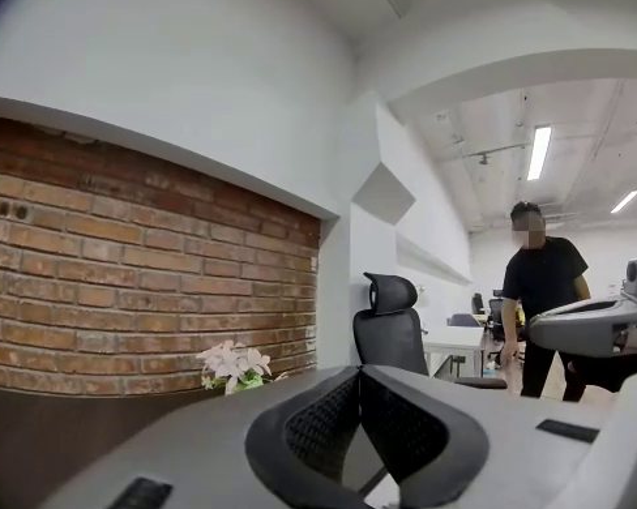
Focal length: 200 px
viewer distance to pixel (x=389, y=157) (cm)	83.0
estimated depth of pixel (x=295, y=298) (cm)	82.9
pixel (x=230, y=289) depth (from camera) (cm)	65.8
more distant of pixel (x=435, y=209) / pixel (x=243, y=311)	pixel (x=435, y=209)
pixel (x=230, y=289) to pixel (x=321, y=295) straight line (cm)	39.4
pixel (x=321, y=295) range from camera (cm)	88.4
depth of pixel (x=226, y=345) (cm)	46.1
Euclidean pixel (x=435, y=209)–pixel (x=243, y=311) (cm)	226.0
